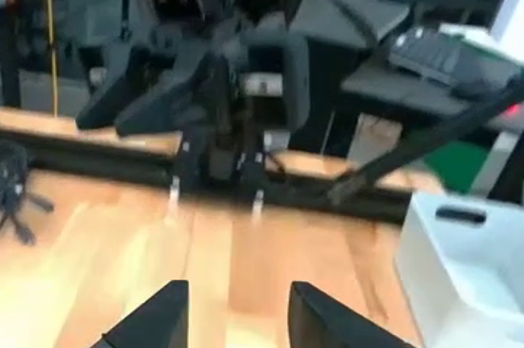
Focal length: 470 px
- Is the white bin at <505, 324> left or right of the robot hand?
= right
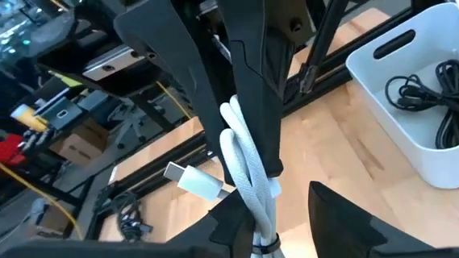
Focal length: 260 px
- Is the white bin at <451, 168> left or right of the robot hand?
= right
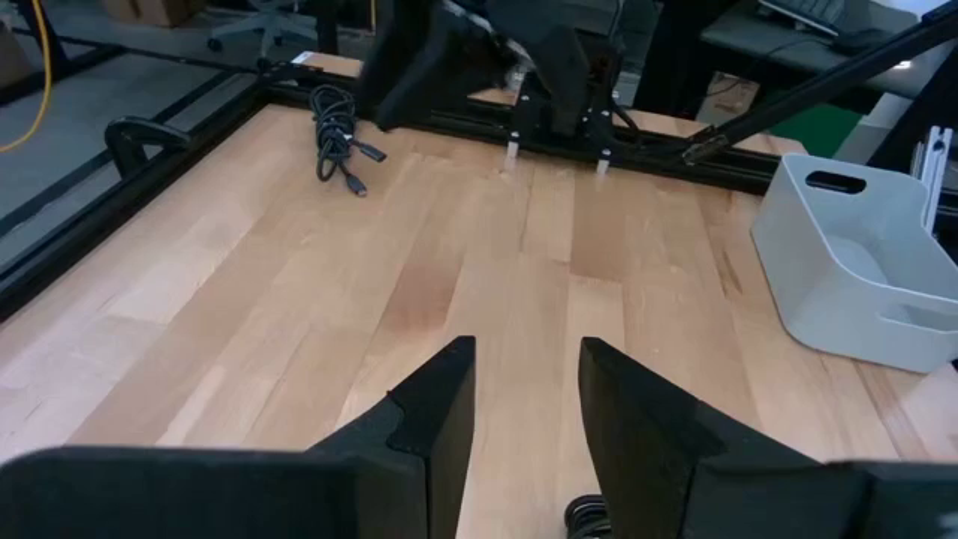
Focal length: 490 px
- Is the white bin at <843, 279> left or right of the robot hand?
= right
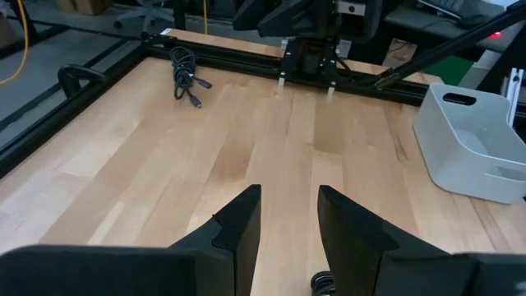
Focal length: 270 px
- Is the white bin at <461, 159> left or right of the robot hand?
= right
